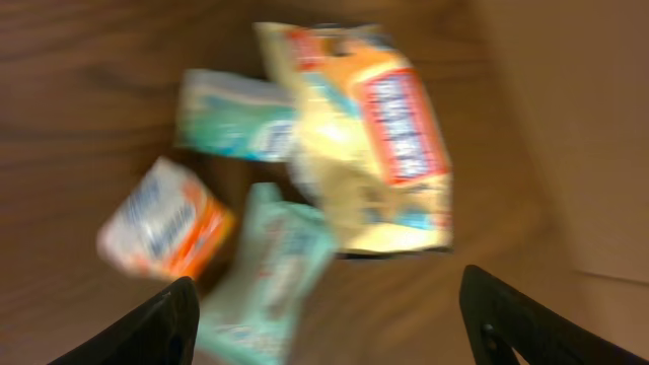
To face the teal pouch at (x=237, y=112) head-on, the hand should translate 57 millimetres to the left and 21 millimetres up.
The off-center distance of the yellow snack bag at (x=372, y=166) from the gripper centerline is 37 millimetres to the right.
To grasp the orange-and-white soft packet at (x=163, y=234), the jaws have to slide left.
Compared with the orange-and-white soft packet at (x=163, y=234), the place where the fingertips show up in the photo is lower.
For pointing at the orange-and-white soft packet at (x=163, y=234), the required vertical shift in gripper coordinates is down.
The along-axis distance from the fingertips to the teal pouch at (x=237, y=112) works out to 149 millimetres.
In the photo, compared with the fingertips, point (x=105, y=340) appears lower.
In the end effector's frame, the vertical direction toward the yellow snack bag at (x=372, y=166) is down.
